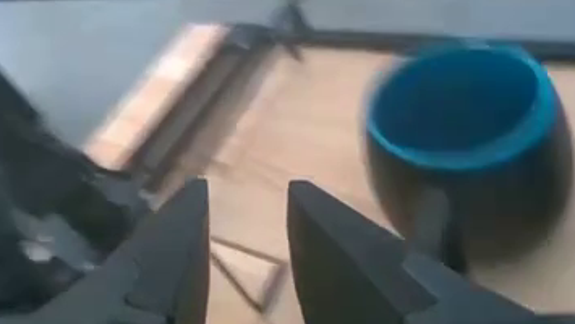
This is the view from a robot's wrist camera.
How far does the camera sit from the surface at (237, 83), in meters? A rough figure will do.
I'd say 0.77 m.
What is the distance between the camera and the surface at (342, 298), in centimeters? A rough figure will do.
Roughly 8 cm from the viewpoint.
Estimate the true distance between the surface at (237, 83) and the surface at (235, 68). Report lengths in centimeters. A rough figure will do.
It comes to 3 cm.
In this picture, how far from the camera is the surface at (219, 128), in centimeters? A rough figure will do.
It's roughly 72 cm from the lens.
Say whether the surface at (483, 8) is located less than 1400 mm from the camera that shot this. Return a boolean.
false
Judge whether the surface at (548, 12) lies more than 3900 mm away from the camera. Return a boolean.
false
